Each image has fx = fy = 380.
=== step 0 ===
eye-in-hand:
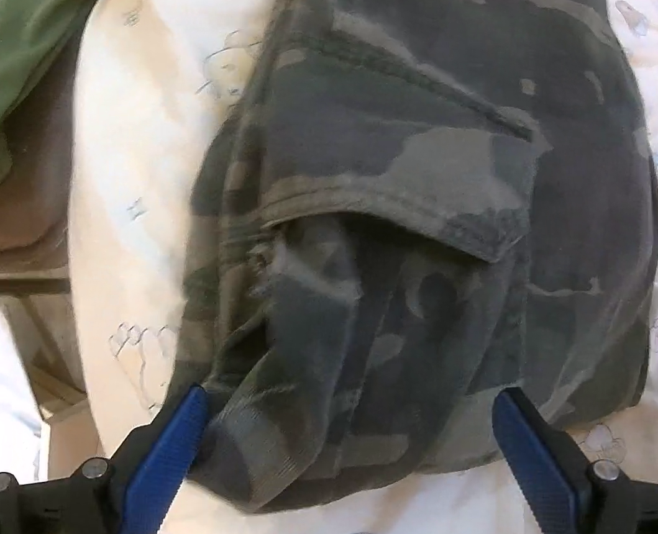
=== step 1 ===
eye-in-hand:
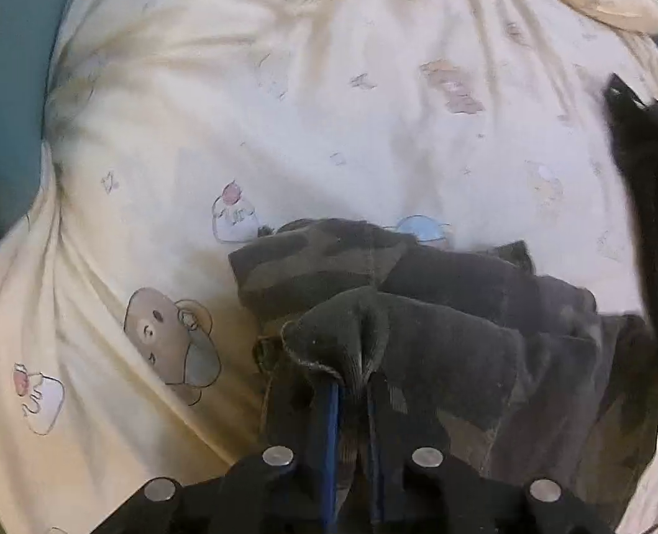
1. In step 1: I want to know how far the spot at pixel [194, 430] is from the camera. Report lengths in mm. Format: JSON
{"value_mm": 159}
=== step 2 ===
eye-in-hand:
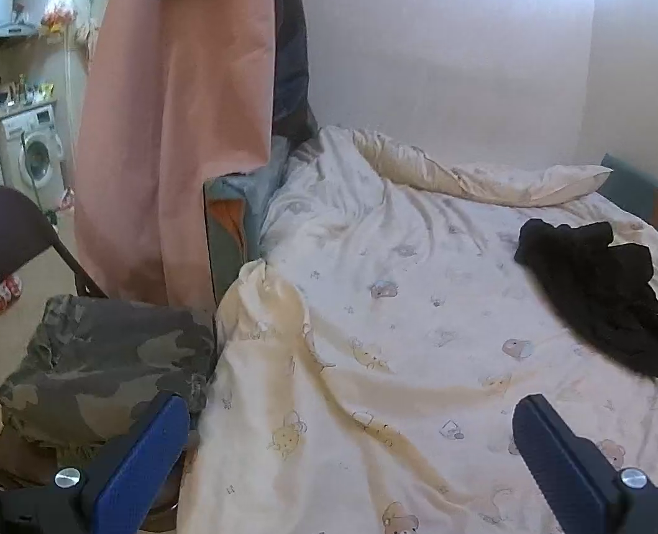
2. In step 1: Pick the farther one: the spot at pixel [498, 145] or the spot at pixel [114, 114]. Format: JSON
{"value": "spot at pixel [498, 145]"}
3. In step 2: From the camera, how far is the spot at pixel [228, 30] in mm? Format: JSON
{"value_mm": 624}
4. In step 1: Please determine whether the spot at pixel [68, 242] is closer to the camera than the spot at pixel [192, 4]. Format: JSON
{"value": true}
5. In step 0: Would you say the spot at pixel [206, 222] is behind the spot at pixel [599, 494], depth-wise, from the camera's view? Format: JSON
{"value": true}
